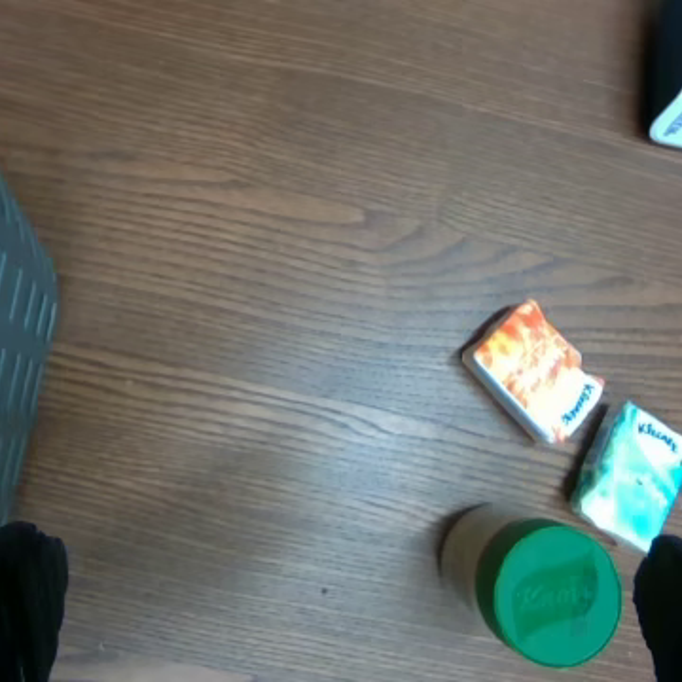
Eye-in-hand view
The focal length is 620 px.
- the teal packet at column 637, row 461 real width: 6 cm.
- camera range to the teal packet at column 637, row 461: 36 cm.
